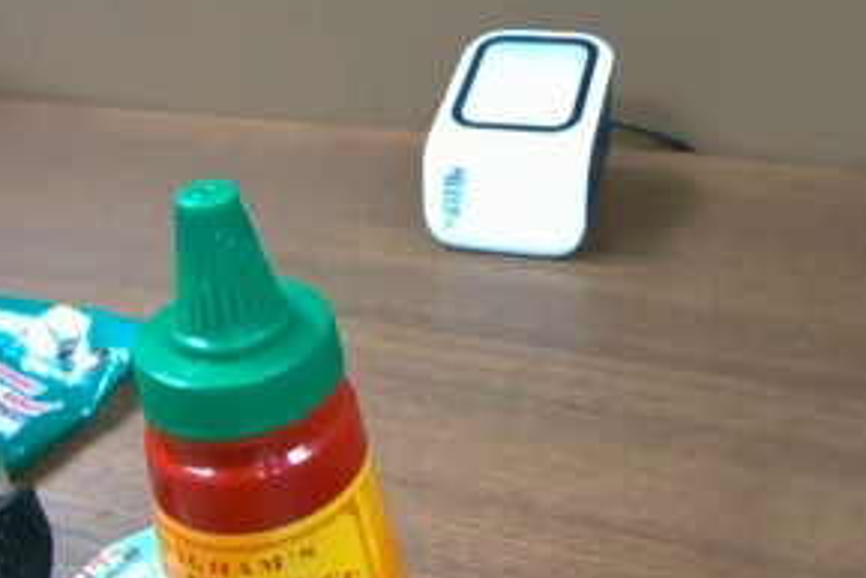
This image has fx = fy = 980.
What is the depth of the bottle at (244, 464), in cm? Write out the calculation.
True span ≈ 4.2 cm
Endpoints: (152, 478), (365, 448)
Apparent span = √((365 − 152)² + (478 − 448)²) = 215 px
Distance = focal length × true span / apparent span = 980 × 4.2 / 215 = 19.1 cm
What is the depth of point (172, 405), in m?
0.180
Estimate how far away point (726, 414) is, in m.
0.401
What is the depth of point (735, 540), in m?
0.339
